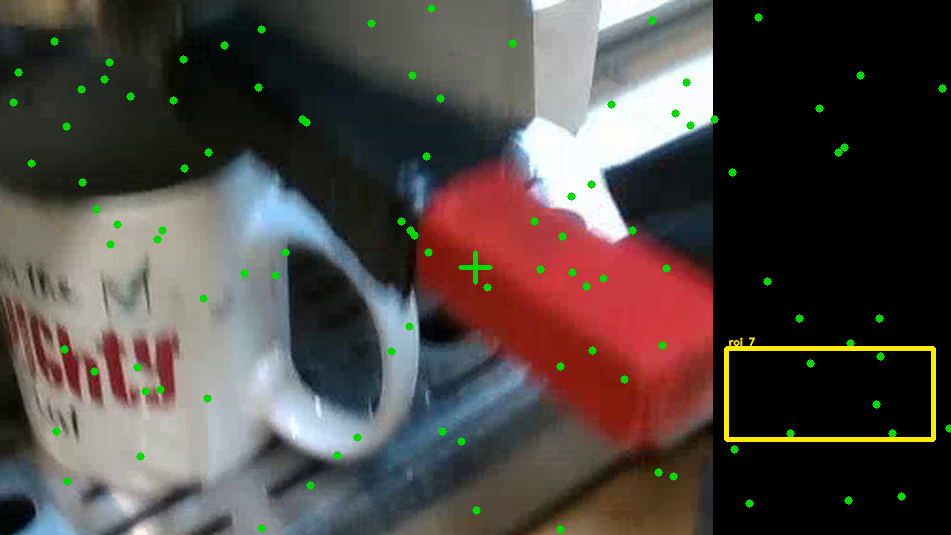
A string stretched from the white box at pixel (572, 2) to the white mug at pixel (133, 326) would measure 30.8 cm.
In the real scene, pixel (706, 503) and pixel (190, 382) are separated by 19.5 cm, point to point.
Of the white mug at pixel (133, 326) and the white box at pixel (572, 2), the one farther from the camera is the white box.
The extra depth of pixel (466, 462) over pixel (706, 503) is 21.7 cm.
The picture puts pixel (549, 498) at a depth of 36.3 cm.
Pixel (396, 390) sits 30.0 cm from the camera.
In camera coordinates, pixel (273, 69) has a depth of 20.9 cm.
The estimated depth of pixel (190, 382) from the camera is 29.6 cm.
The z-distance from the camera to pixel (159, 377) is 29.2 cm.
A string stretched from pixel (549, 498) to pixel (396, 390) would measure 9.0 cm.
